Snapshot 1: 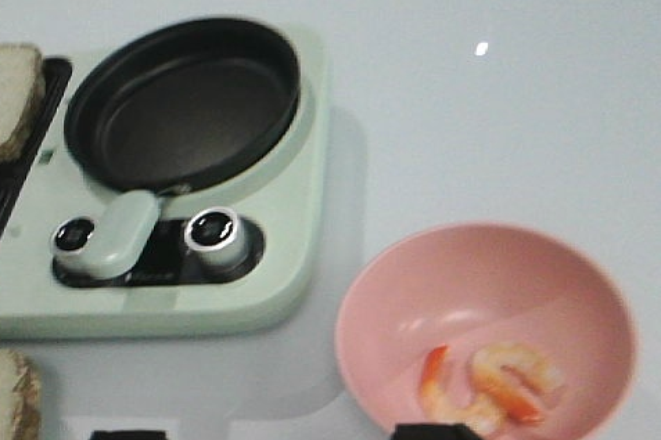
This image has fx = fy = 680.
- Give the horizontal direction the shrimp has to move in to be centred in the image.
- left
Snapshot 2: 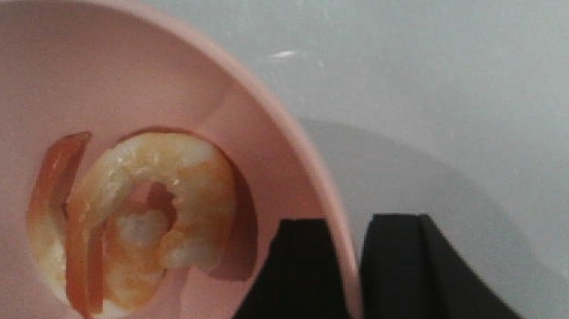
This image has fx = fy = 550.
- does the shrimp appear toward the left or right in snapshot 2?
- left
